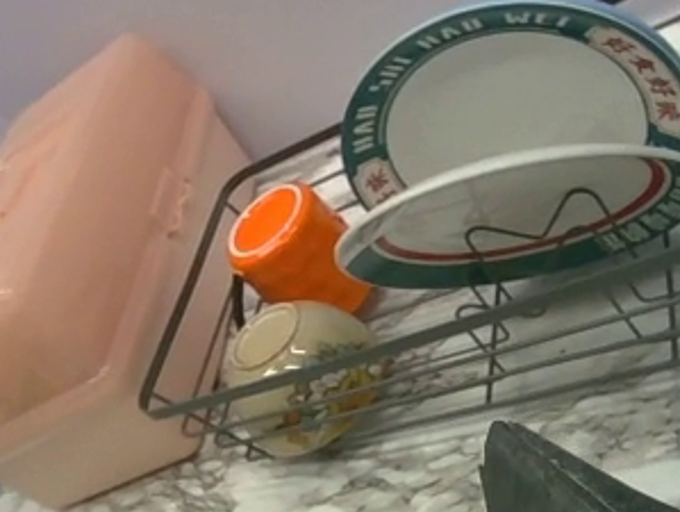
How far away does the point at (53, 7) sit from the point where this was shot? Tell me briefly.

Estimated at 91.4 cm.

what is distance of the point at (540, 331) to the camera
Tell me briefly.

Around 57.9 cm.

Tell which is farther away: the point at (637, 458) or the point at (101, 283). Tell me briefly.

The point at (101, 283).

Which sits further from the lens, the point at (676, 324) or the point at (524, 490)? Tell me briefly.

The point at (676, 324) is further.

How far away from the viewer does the point at (674, 149) sit? Tell me briefly.

The point at (674, 149) sits about 52.0 cm away.

Using depth, how far is the point at (524, 490) from the point at (637, 458)? Tell me briefly.

Roughly 37.7 cm.

